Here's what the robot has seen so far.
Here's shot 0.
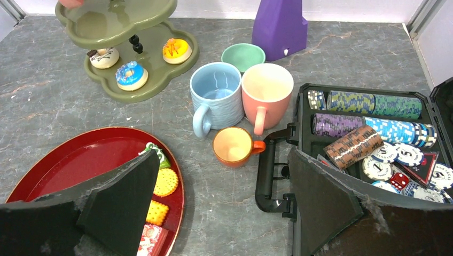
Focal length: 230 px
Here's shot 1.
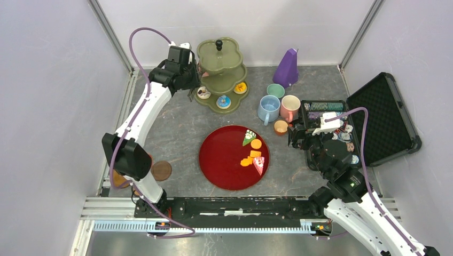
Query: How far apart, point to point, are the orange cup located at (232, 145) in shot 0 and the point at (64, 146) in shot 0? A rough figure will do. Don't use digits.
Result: thirteen inches
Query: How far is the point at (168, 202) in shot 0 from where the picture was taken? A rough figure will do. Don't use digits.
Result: fifteen inches
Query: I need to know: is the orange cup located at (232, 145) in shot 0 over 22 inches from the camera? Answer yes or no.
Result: no
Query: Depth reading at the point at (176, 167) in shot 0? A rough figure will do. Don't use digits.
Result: fifteen inches
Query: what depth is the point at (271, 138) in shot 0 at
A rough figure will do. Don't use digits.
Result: sixteen inches
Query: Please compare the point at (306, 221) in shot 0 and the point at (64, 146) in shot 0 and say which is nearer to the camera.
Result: the point at (306, 221) in shot 0
